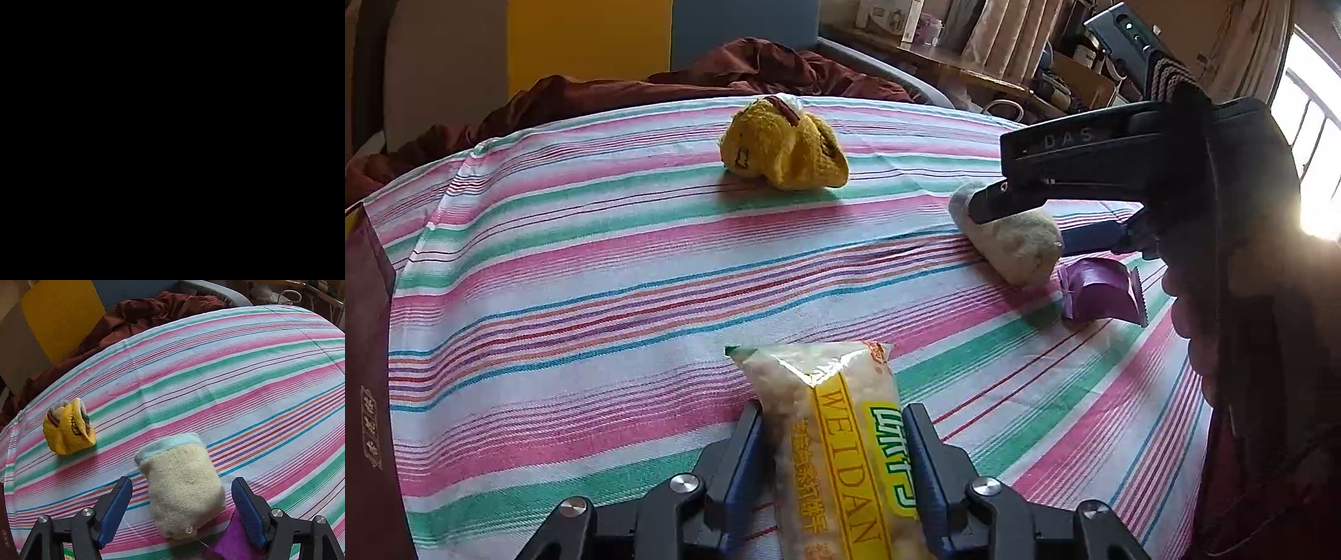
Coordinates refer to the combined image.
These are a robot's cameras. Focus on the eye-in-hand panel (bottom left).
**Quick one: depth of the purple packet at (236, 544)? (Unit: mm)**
Approx. 74 millimeters.

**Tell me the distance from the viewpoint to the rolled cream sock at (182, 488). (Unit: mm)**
Approx. 94 millimeters.

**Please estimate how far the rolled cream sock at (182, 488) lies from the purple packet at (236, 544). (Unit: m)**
Approx. 0.052 meters.

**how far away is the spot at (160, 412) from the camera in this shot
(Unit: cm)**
Approx. 16.5 centimeters.

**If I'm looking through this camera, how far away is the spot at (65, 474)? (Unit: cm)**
Approx. 15.3 centimeters.

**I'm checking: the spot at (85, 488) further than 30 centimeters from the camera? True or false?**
False.

